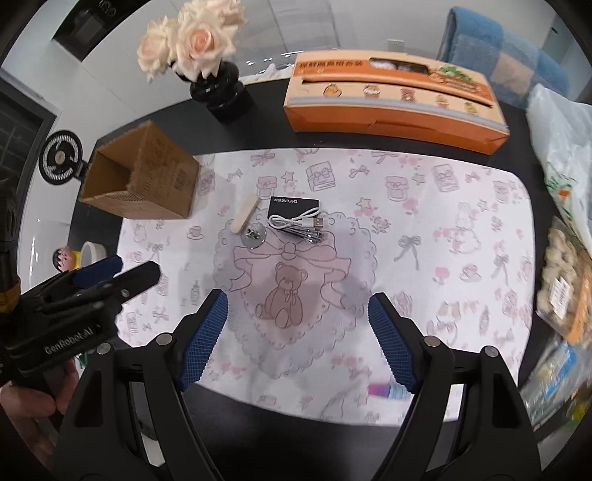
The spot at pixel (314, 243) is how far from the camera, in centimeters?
28.6 cm

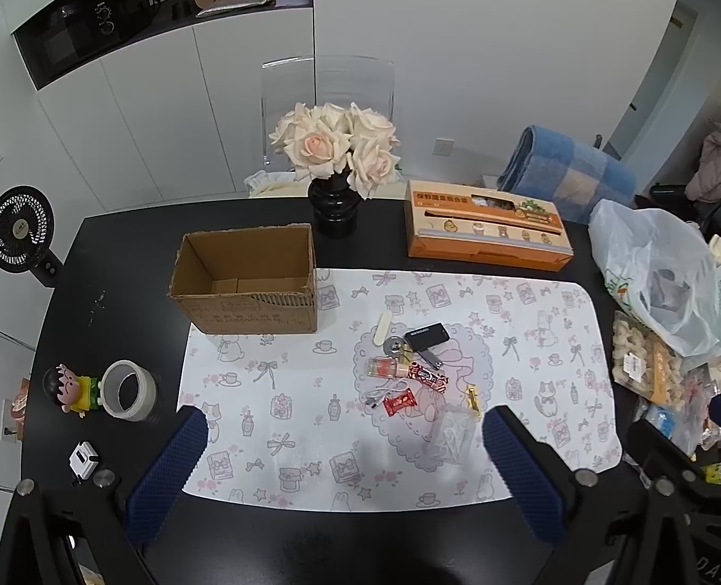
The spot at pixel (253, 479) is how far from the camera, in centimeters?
39.3 cm

